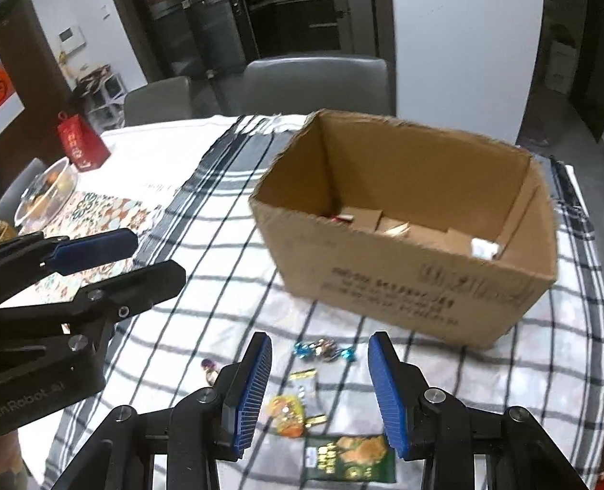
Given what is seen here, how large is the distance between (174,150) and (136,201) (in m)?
0.165

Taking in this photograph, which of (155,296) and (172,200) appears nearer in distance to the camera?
(155,296)

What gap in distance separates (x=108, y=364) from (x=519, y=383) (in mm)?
512

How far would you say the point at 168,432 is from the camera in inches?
2.57

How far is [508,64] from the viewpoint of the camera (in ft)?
2.609

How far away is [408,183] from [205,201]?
326 mm

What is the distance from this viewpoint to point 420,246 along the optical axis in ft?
0.560

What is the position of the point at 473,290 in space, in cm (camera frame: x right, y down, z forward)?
(11.8, 3.0, 17.8)

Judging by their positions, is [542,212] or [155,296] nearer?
[155,296]

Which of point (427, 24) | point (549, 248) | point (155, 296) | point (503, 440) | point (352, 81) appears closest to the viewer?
point (503, 440)

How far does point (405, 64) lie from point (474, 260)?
47.82 inches

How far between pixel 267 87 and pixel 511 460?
73.3 centimetres

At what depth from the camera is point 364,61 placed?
1.700ft

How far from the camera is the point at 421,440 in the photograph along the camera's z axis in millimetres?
62

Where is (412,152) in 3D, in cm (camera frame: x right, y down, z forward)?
(11.1, -9.6, 27.7)

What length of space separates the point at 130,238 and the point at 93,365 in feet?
0.344

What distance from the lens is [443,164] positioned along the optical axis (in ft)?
0.885

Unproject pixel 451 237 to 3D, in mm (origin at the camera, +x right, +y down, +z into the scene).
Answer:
(181, -11, 327)

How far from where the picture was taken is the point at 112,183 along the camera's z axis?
624mm

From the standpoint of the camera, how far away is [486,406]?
0.217 metres

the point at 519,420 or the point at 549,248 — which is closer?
the point at 519,420

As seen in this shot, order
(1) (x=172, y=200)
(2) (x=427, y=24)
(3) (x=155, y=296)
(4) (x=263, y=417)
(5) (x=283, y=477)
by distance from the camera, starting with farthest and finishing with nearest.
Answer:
(2) (x=427, y=24)
(1) (x=172, y=200)
(4) (x=263, y=417)
(5) (x=283, y=477)
(3) (x=155, y=296)

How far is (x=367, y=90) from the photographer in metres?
0.537
